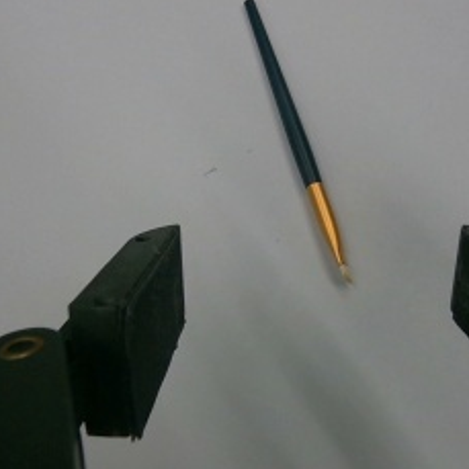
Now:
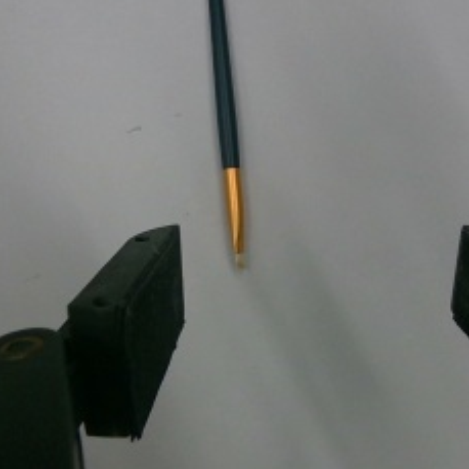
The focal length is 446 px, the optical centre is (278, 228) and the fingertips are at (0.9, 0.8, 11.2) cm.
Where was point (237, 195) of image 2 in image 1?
[327, 209]
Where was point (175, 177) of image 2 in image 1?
[258, 205]
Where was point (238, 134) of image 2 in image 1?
[312, 151]
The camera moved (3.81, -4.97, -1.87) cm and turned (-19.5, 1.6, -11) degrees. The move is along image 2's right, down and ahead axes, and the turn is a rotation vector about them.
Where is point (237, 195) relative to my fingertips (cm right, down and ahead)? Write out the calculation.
Match in image 1: (327, 209)
Lens distortion: small
Corrected for the turn = (327, 209) rotated by (19.5, -1.6, 11) degrees = (336, 59)
Disparity in y = 59 - 195 = -136 px
Pixels from centre = 59 - 228 = -169 px
Depth = (focal length * move down - pixels from centre * move ahead) / disparity = (446 * (-4.97) - (-169) * (-1.87)) / (-136) = (-2216.62 - 316.03) / (-136) = -2532.65 / (-136) = 18.6 cm
Right of the camera = (x - centre x) * depth / focal length = (237 - 278) * 18.6 / 446 = -1.7 cm
Down from the camera = (y - centre y) * depth / focal length = (195 - 228) * 18.6 / 446 = -1.4 cm
Offset = (right, down, depth) - fingertips = (-1.7, -1.4, 18.6) - (0.9, 0.8, 11.2) = (-2.6, -2.2, 7.4) cm
Is that point where the fingertips would close? no
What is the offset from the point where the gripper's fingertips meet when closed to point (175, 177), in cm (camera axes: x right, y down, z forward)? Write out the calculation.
Match in image 1: (258, 205)
Lens distortion: small
Corrected for the turn = (258, 205) rotated by (19.5, -1.6, 11) degrees = (264, 39)
Disparity in y = 39 - 177 = -138 px
Pixels from centre = 39 - 228 = -189 px
Depth = (focal length * move down - pixels from centre * move ahead) / disparity = (446 * (-4.97) - (-189) * (-1.87)) / (-138) = (-2216.62 - 353.43) / (-138) = -2570.05 / (-138) = 18.6 cm
Right of the camera = (x - centre x) * depth / focal length = (175 - 278) * 18.6 / 446 = -4.3 cm
Down from the camera = (y - centre y) * depth / focal length = (177 - 228) * 18.6 / 446 = -2.1 cm
Offset = (right, down, depth) - fingertips = (-4.3, -2.1, 18.6) - (0.9, 0.8, 11.2) = (-5.2, -2.9, 7.4) cm
Is that point where the fingertips would close? no
